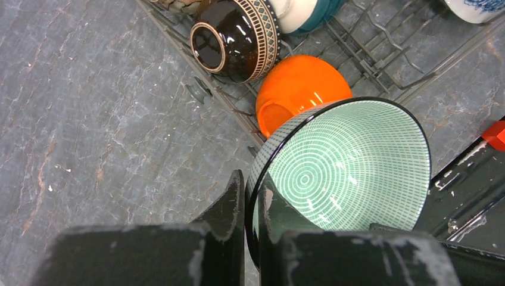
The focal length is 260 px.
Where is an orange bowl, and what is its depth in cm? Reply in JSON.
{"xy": [304, 83], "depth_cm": 25.1}
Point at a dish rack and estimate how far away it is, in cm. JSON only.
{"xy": [392, 42], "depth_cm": 32.2}
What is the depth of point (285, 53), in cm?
34.9
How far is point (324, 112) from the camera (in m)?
0.115
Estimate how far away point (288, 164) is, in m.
0.160
